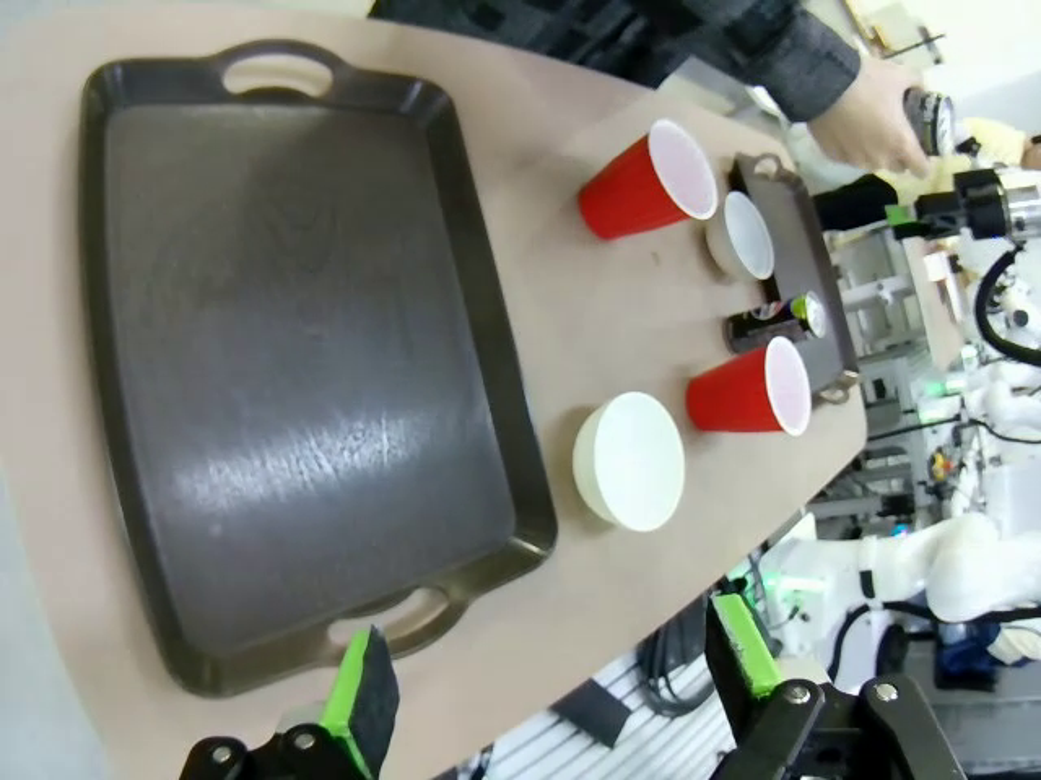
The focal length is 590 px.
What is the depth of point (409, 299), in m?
0.41
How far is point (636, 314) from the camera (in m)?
0.57
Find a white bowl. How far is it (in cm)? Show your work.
Pixel: (633, 460)
Endpoints: (627, 392), (627, 528)
Span in pixels = 528 − 392 = 136 px
Physical span ≈ 10.9 cm
Distance from the camera = focal length × physical span ÷ span in pixels = 590 × 10.9 ÷ 136 = 47.3 cm
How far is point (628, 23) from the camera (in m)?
0.57
